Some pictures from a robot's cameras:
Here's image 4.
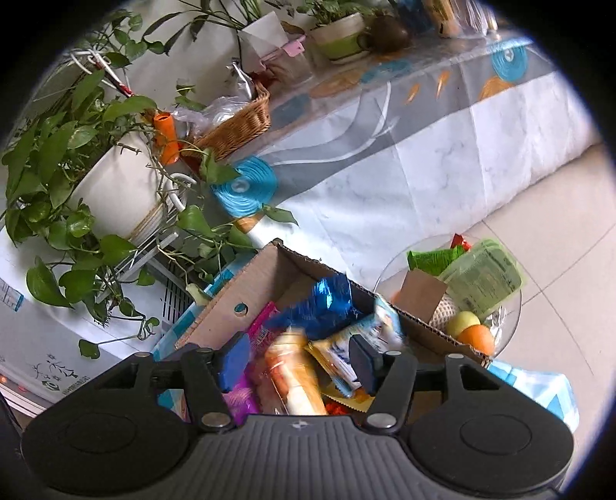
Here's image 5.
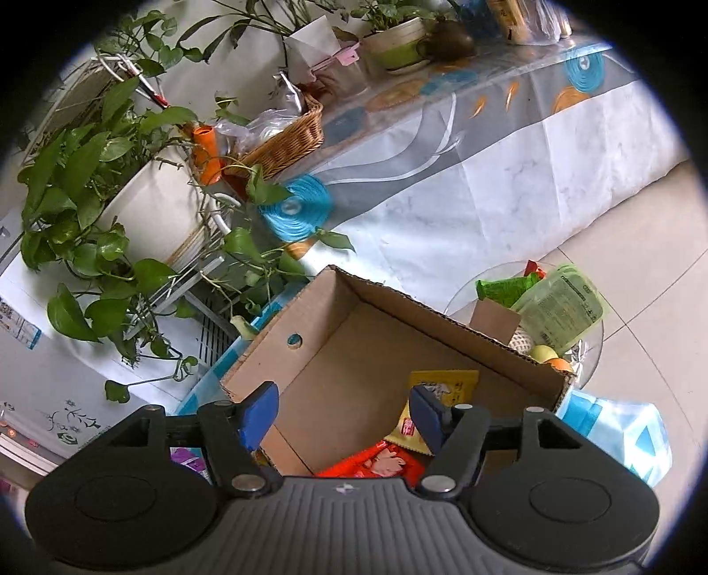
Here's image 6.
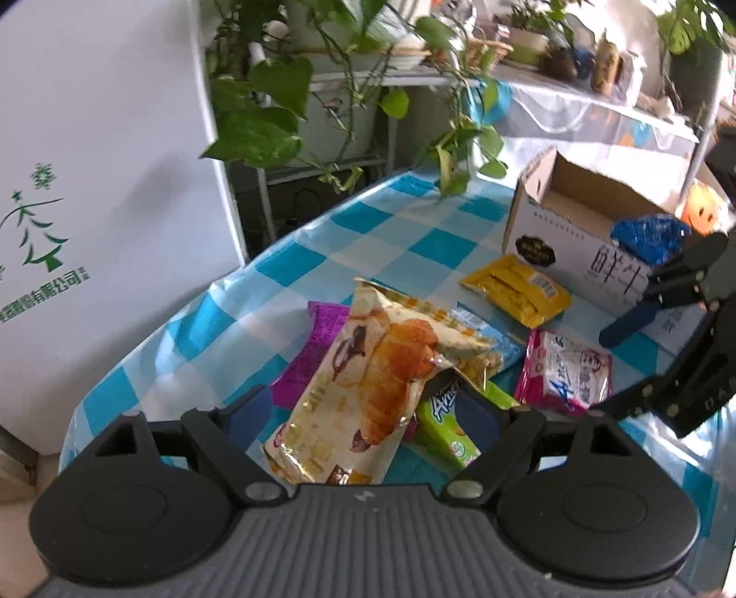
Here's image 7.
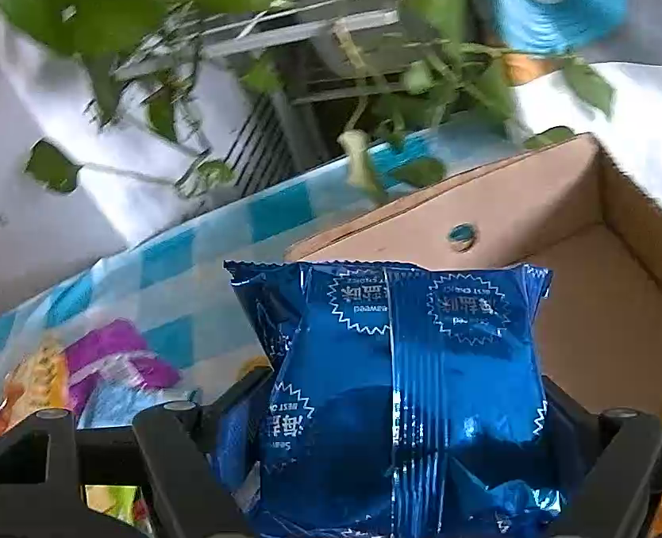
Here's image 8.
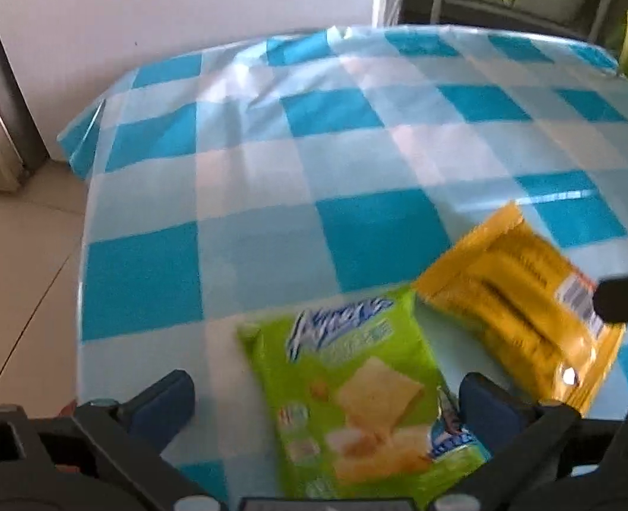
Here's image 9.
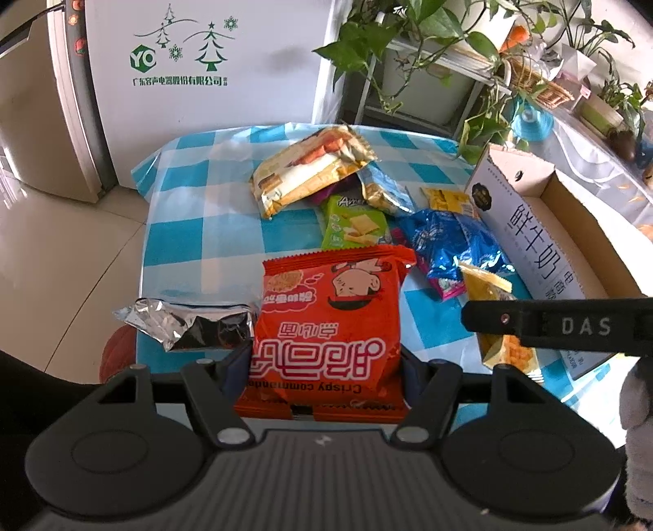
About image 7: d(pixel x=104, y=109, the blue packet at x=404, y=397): 38.6 centimeters.
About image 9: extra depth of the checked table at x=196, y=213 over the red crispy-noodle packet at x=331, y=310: 14.9 centimeters.
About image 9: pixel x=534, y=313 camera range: 9.3 centimeters.
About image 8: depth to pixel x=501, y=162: 23.8 centimeters.
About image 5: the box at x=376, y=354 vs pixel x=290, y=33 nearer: The box at x=376, y=354.
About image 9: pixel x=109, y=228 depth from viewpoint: 61.6 centimeters.
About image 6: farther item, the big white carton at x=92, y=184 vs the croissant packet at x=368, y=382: The big white carton.
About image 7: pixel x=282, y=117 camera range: 69.6 centimeters.
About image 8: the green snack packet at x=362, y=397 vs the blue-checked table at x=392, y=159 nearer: The green snack packet.
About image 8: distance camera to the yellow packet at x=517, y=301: 15.5 centimeters.
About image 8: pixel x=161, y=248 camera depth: 19.7 centimeters.
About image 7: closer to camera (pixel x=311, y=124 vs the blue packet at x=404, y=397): The blue packet at x=404, y=397.
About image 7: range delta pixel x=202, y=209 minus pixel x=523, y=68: 22.5 centimeters.
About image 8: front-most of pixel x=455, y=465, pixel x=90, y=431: Pixel x=90, y=431.
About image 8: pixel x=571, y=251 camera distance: 19.5 centimeters.
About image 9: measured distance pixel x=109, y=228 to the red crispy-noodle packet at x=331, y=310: 73.1 centimeters.
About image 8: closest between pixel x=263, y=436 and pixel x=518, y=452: Pixel x=518, y=452.
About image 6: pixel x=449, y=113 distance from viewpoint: 40.6 centimeters.
